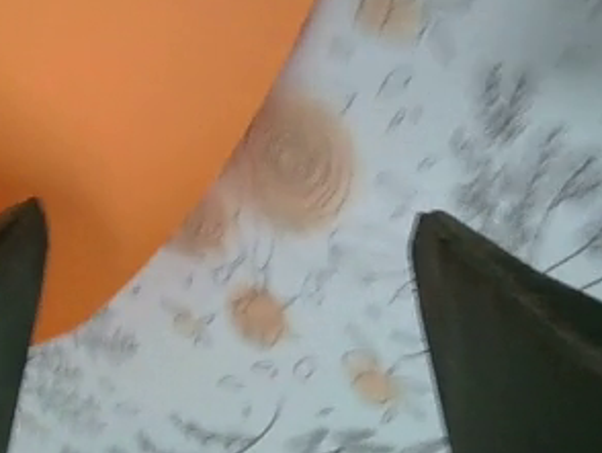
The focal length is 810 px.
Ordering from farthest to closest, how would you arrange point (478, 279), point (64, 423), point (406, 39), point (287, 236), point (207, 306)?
point (64, 423), point (207, 306), point (287, 236), point (406, 39), point (478, 279)

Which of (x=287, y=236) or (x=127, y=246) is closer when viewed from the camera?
(x=287, y=236)

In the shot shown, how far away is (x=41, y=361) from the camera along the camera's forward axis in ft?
1.021

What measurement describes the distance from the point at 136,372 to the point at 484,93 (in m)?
0.166

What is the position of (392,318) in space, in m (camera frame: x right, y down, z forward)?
(0.024, 0.024, 0.222)

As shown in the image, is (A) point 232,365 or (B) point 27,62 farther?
(A) point 232,365

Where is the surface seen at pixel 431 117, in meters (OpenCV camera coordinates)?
(0.030, -0.025, 0.188)

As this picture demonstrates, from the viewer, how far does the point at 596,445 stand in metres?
0.080

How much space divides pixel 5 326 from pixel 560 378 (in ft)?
0.267

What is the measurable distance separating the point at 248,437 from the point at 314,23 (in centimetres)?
14.6

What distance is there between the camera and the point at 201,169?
227 mm

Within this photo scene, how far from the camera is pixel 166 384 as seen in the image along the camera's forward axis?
281mm

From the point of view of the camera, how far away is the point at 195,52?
0.682 feet

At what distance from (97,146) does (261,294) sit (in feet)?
0.219

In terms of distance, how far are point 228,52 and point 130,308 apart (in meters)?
0.106

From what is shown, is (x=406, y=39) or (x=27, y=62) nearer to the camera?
(x=406, y=39)

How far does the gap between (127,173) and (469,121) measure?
4.22 inches

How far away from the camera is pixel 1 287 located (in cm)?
12.2

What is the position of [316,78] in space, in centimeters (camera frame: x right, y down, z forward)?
(0.4, -3.6, 19.6)

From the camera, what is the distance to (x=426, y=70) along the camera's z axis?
0.598ft

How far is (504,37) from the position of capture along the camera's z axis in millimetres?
171

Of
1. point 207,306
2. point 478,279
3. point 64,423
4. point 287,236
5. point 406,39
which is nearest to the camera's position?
point 478,279

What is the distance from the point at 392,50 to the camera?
18.4cm
